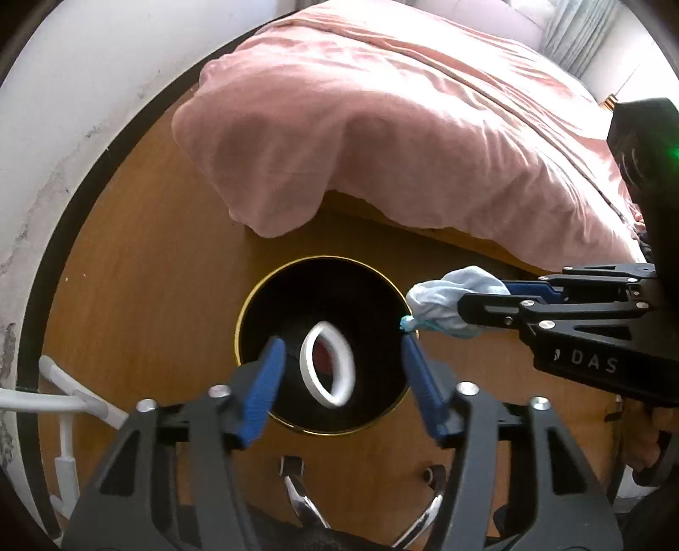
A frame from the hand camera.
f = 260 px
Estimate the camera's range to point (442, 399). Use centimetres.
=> 7.2 cm.
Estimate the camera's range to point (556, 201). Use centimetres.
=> 30.1 cm.
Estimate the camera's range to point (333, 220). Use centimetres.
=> 66.5 cm.
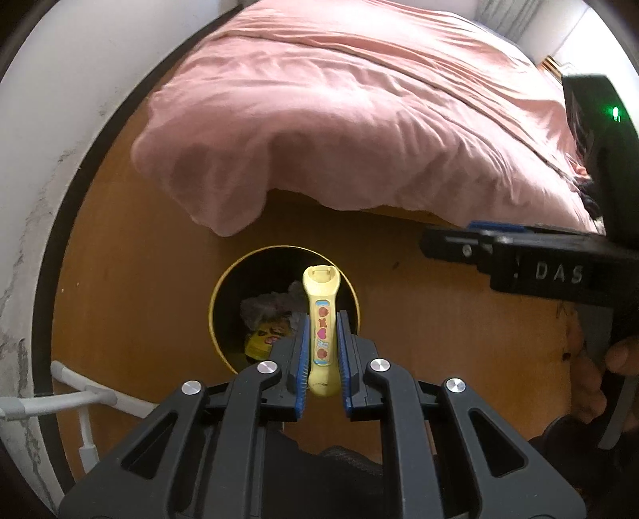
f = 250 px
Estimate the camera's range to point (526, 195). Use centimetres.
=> 38.8 cm.
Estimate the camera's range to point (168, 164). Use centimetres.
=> 27.6 cm.
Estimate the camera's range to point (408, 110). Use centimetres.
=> 31.9 cm.
